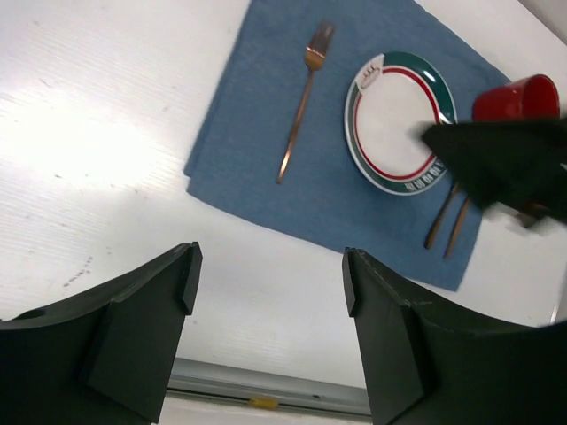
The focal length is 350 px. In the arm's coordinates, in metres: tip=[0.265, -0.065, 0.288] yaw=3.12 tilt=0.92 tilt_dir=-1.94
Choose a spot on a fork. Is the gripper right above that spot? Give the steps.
Fork: pixel (302, 111)
Spot straight below the gripper: (181, 221)
Gap right in the image ≈ 0.148 m
Gap up in the image ≈ 0.139 m
Image right, in the arm's axes = (cos(yaw), sin(yaw)) = (cos(3.12), sin(3.12)) = (-1.000, 0.022)
Image up, in the arm's axes = (-sin(yaw), cos(yaw)) = (-0.022, -1.000)
Move = gap right × image right + gap up × image up = 0.148 × (-1.000, 0.022) + 0.139 × (-0.022, -1.000) = (-0.151, -0.136) m
Goal = tip + move = (0.265, -0.065) + (-0.151, -0.136) = (0.114, -0.201) m
Length of the move = √((-0.151)² + (-0.136)²) = 0.203 m
Lined up (within 0.02 m)? 0.203 ≥ 0.02, so no
